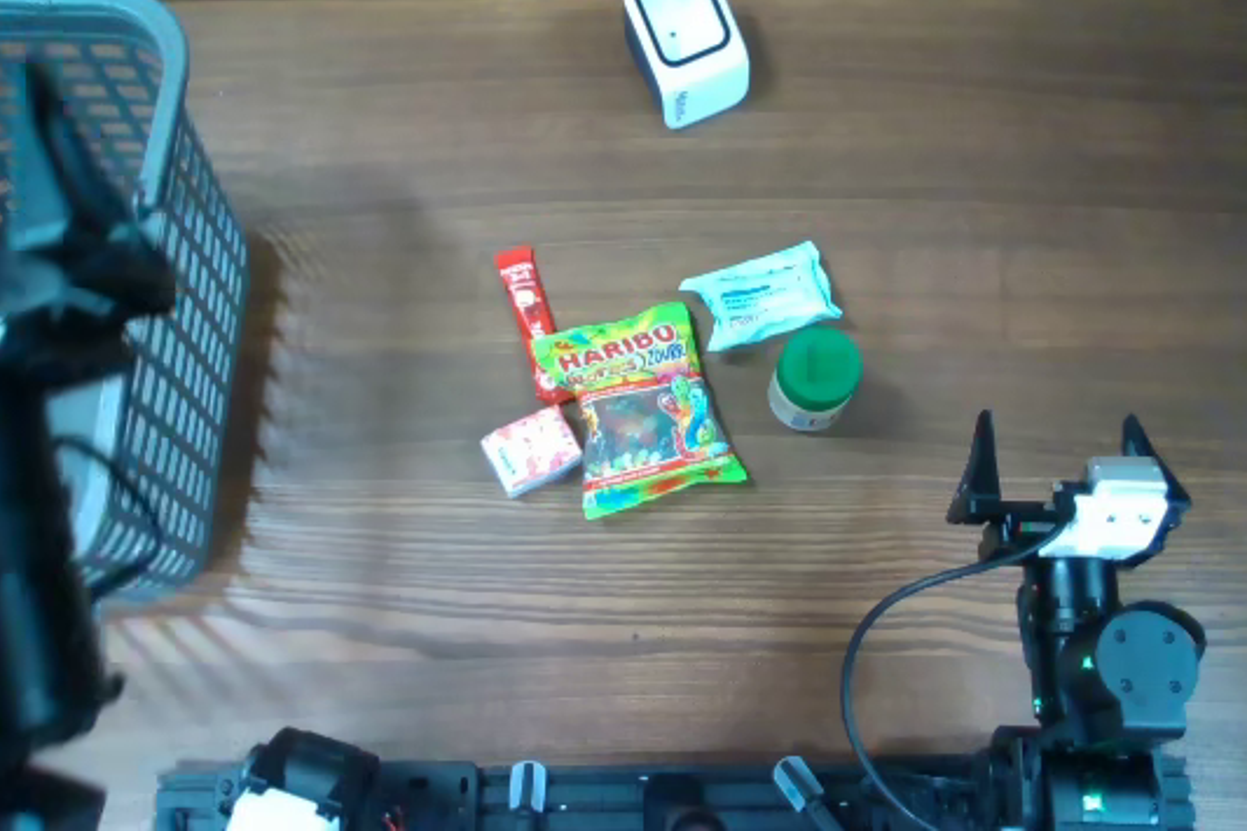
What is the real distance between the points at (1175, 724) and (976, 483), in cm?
18.6
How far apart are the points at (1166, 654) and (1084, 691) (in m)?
0.050
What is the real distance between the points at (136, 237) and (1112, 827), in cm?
59.9
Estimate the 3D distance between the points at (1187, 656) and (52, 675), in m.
0.553
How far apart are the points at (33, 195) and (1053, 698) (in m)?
0.605
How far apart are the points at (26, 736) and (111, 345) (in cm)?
12.7
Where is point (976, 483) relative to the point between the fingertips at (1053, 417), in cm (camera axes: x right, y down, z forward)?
-6.9, 4.3, -4.5
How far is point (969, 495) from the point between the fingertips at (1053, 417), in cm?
10.2
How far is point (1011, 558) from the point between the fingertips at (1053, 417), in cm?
10.4
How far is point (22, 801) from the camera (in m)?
0.318
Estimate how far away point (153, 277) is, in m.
0.357
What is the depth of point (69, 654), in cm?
32.7
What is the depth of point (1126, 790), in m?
0.629
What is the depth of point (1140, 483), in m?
0.736
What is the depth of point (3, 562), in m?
0.319
